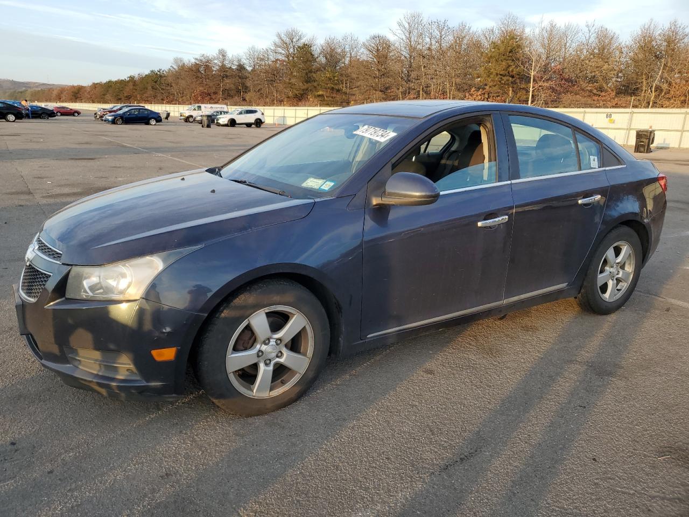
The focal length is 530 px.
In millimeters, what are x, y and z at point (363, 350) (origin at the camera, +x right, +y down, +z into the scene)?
(110, 549, 3137)

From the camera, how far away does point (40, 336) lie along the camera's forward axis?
2609mm

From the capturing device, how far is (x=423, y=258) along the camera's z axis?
3.14 meters

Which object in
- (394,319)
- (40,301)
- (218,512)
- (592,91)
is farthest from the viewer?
(592,91)

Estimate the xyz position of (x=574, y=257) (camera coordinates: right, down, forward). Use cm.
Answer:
(172, -1, 394)

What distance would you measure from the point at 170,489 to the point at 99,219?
1.47 metres

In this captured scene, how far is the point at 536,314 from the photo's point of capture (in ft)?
14.4

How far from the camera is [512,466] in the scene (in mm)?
2471

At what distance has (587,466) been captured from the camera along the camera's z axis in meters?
2.48

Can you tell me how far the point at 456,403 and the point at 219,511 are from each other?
145 centimetres

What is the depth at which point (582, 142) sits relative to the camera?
4.11 meters

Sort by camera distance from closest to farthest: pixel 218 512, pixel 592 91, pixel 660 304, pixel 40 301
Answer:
pixel 218 512, pixel 40 301, pixel 660 304, pixel 592 91

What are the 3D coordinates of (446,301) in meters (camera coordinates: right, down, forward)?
(0.64, 0.27, 3.33)

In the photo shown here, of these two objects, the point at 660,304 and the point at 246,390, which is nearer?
the point at 246,390

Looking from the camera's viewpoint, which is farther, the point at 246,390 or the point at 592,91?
the point at 592,91

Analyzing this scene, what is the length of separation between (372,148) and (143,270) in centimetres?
154

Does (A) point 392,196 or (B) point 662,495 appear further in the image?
(A) point 392,196

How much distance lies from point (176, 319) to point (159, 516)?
82 centimetres

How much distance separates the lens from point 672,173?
53.9 feet

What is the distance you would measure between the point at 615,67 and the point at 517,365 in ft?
192

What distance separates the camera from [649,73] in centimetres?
4856

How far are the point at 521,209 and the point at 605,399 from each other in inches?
50.3

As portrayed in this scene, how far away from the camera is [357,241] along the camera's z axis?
2.89m
